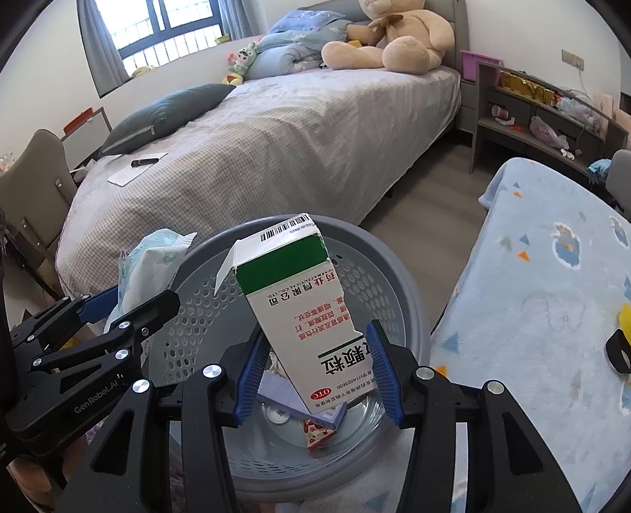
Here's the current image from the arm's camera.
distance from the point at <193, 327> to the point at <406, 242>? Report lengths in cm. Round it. Approximately 74 centimeters.
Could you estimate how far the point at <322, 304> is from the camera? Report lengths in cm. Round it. Approximately 10 centimeters.
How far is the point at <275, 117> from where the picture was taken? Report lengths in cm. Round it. Approximately 46 centimeters.
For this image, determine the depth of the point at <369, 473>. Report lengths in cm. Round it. Approximately 11 centimeters.
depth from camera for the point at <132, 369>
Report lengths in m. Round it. Approximately 0.08 meters.
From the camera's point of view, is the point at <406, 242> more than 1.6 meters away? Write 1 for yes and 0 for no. 0
